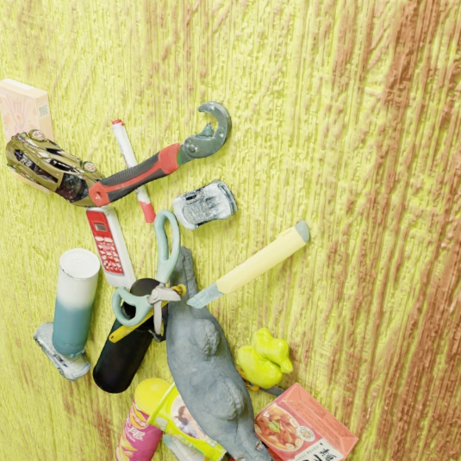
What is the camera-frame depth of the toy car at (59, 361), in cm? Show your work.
Opposite edges: (37, 328), (84, 375)
Physical span parallel to the image plane ≈ 12.0 cm
Apparent span = √((84 - 37)² + (375 - 328)²) = 66 px
Focal length ≈ 790 px
Depth = focal length × physical span / apparent span = 790 × 12.0 / 66 = 143.6 cm
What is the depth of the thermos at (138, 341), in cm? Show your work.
Opposite edges: (154, 279), (106, 392)
Physical span parallel to the image plane ≈ 19.0 cm
Apparent span = √((154 - 106)² + (392 - 279)²) = 123 px
Depth = focal length × physical span / apparent span = 790 × 19.0 / 123 = 122.0 cm
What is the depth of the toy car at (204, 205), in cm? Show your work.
Opposite edges: (177, 218), (233, 195)
Physical span parallel to the image plane ≈ 7.7 cm
Apparent span = √((233 - 177)² + (218 - 195)²) = 61 px
Depth = focal length × physical span / apparent span = 790 × 7.7 / 61 = 99.7 cm
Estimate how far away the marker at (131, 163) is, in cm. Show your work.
Opposite edges: (115, 119), (151, 223)
Physical span parallel to the image plane ≈ 14.7 cm
Apparent span = √((151 - 115)² + (223 - 119)²) = 110 px
Depth = focal length × physical span / apparent span = 790 × 14.7 / 110 = 105.6 cm
